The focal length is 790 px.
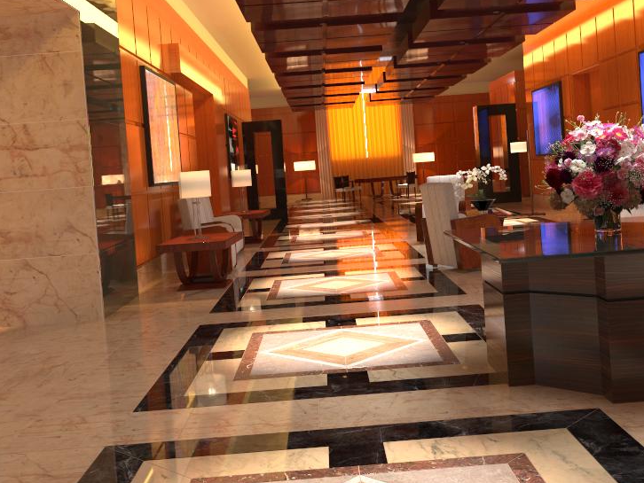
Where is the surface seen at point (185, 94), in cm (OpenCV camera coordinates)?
(-218, -235, 1249)

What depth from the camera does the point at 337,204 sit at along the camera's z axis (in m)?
25.4

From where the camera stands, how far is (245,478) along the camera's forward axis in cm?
320

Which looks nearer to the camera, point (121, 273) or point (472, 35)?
point (121, 273)

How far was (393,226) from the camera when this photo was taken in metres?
15.0

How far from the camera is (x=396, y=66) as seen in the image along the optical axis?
17120 millimetres

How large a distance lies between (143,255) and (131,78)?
202cm

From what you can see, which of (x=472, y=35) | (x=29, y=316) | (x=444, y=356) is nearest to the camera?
(x=444, y=356)

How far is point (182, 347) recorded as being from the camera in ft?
18.6

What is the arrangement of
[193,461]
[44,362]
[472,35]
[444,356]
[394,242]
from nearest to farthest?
1. [193,461]
2. [444,356]
3. [44,362]
4. [394,242]
5. [472,35]

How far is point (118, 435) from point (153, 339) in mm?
2220

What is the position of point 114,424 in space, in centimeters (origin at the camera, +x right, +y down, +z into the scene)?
(-104, 91, 404)

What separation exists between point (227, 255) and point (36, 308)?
8.15 ft

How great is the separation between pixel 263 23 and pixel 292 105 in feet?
44.6

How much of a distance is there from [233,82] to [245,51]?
1.36m

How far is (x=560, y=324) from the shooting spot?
399 centimetres

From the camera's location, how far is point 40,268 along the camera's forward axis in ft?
23.1

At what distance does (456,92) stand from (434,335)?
26.7 meters

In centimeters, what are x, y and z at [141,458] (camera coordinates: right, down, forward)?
(-79, 94, 351)

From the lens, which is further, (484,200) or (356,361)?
(484,200)

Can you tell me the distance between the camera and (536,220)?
1405cm

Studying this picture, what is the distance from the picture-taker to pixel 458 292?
7.10 m

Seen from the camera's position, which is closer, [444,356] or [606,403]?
[606,403]
